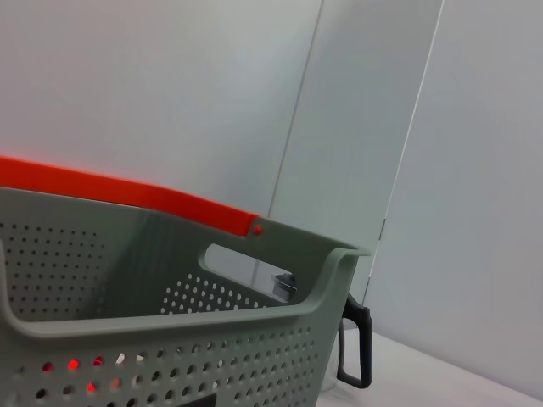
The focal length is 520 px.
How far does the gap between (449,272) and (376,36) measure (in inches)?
16.64

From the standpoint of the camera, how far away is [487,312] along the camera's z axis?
87.1 centimetres

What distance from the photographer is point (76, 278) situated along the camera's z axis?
0.47m

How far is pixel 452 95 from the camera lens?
0.93 meters

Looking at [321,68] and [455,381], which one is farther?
[455,381]

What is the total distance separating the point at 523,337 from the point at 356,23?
0.56 metres

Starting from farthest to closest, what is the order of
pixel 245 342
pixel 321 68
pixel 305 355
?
pixel 321 68, pixel 305 355, pixel 245 342

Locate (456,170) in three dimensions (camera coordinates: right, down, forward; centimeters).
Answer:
(33.5, -6.6, 91.9)

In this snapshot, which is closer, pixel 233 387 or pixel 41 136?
pixel 233 387

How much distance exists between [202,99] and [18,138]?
0.636ft

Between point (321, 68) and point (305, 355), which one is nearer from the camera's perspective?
point (305, 355)

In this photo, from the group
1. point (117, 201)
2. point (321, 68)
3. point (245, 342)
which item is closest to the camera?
point (245, 342)

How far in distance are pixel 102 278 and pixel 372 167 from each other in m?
0.54

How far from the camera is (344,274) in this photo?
0.34m

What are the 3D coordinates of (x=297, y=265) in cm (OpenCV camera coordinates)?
(2.5, 4.8, 42.4)

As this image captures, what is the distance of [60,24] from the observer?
0.42 m

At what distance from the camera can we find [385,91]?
85.5cm

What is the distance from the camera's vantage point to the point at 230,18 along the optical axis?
55.0cm

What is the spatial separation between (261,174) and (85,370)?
0.47 meters

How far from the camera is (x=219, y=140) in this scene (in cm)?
57.8

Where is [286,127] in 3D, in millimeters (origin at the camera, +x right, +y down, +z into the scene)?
(26, -103, 664)

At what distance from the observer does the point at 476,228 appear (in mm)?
892

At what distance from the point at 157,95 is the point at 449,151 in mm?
607
